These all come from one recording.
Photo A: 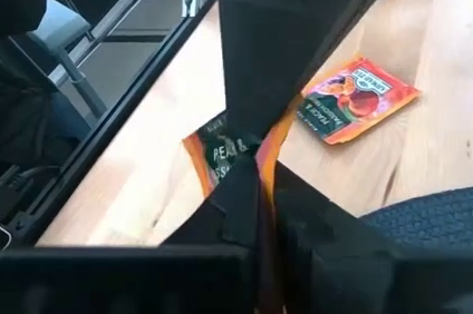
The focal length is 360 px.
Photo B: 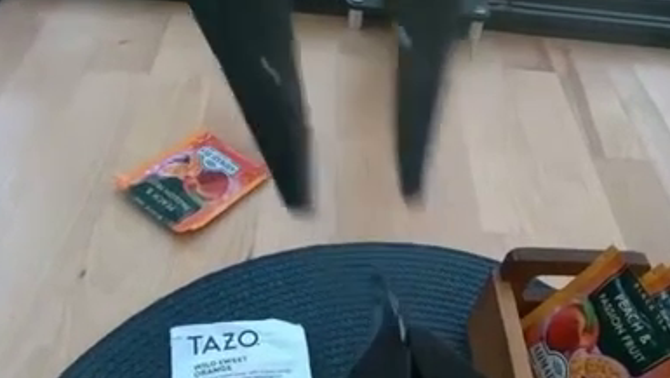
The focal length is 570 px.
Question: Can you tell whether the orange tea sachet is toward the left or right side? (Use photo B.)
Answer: Left

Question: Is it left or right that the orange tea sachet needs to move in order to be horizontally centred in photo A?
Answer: Left

